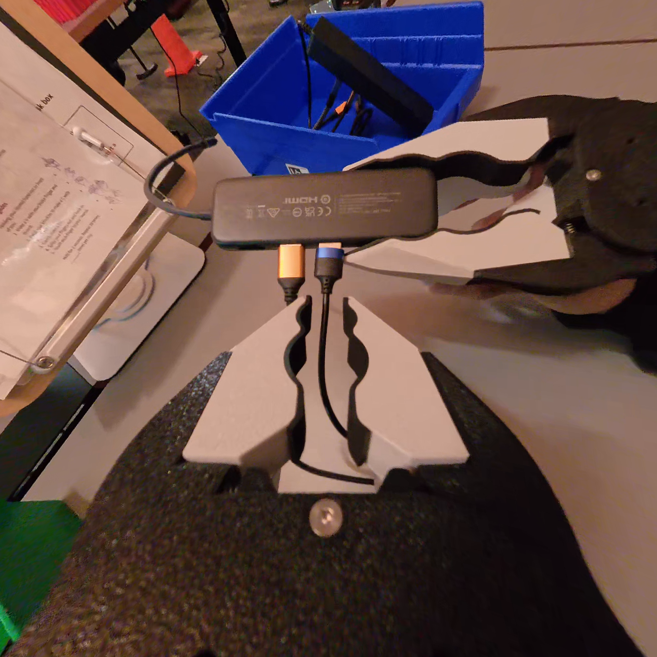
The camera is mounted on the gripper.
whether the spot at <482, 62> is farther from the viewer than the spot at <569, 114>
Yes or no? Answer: yes
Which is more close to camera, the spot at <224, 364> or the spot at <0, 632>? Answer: the spot at <224, 364>
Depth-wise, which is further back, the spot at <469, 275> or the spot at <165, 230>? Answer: the spot at <165, 230>
